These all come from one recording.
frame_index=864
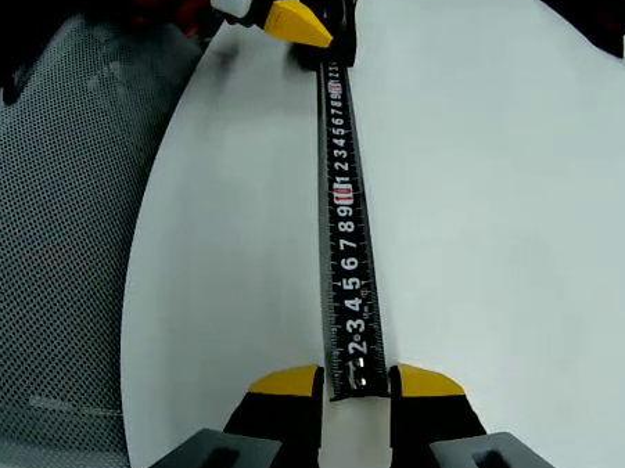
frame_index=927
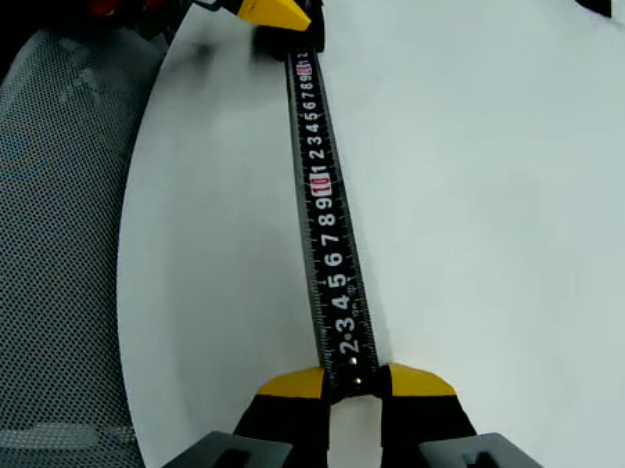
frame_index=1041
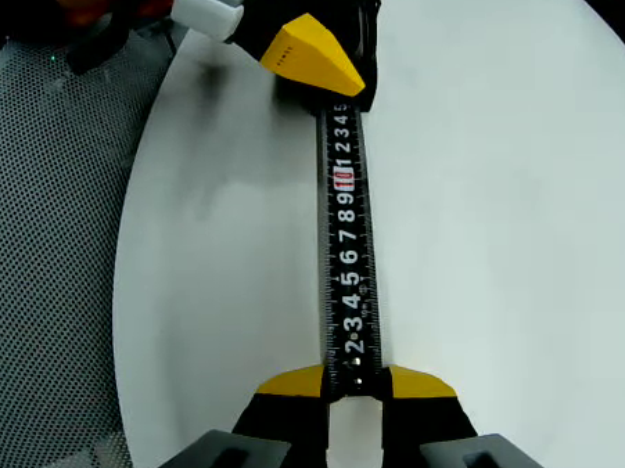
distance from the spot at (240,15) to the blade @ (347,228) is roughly 4.3 inches
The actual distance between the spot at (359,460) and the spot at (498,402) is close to 3.1 inches.
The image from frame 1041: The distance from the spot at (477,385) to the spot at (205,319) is 5.8 inches.
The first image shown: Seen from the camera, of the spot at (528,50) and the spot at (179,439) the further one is the spot at (528,50).
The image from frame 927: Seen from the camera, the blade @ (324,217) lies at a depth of 5.2 inches.
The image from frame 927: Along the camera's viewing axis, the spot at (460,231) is 5.6 inches out.
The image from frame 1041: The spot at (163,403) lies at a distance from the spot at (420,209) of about 7.5 inches.
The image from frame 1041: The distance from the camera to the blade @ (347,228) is 5.0 inches.
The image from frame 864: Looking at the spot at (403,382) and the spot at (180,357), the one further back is the spot at (180,357).
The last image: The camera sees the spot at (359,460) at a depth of 4.6 inches.
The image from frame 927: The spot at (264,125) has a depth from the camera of 7.5 inches.
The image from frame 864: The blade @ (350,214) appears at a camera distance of 6.0 inches.
